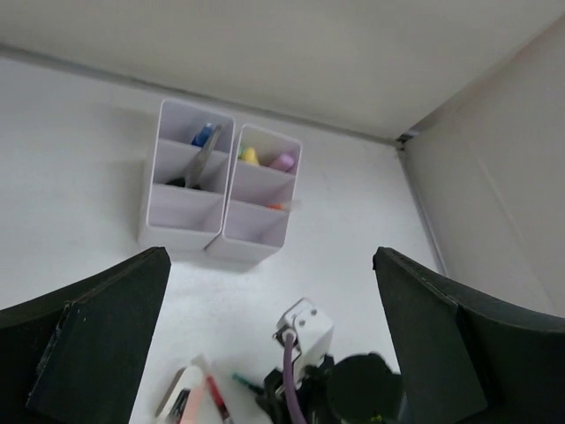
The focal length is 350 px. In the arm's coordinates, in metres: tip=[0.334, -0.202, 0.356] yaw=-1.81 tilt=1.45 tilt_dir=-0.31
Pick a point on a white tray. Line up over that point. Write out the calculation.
White tray: at (181, 208)
Going straight down, the gripper lands at: (135, 362)
Error right in the picture: about 0.012 m
Error up in the picture: about 0.187 m
Picture right, in the arm's axes = (cos(yaw), sin(yaw)) = (cos(-1.81), sin(-1.81)) = (-0.237, -0.972)
Picture up, in the arm's axes = (-sin(yaw), cos(yaw)) = (0.972, -0.237)
Move = error right * picture right + error up * picture up = 0.012 * (-0.237, -0.972) + 0.187 * (0.972, -0.237) = (0.179, -0.056) m
Target = tip + move = (0.334, -0.202) + (0.179, -0.056) = (0.513, -0.258) m
Distance to move = sqrt(0.179^2 + (-0.056)^2) = 0.188 m
Lined up already (within 0.02 m)? 0.188 >= 0.02, so no
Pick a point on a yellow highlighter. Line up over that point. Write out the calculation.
Yellow highlighter: at (250, 156)
Going straight down, the gripper lands at: (135, 362)
Error right in the picture: about 0.077 m
Error up in the picture: about 0.251 m
Picture right, in the arm's axes = (cos(yaw), sin(yaw)) = (cos(-1.81), sin(-1.81)) = (-0.237, -0.972)
Picture up, in the arm's axes = (-sin(yaw), cos(yaw)) = (0.972, -0.237)
Move = error right * picture right + error up * picture up = 0.077 * (-0.237, -0.972) + 0.251 * (0.972, -0.237) = (0.226, -0.134) m
Target = tip + move = (0.334, -0.202) + (0.226, -0.134) = (0.560, -0.336) m
Distance to move = sqrt(0.226^2 + (-0.134)^2) = 0.263 m
Lined up already (within 0.02 m)? 0.263 >= 0.02, so no
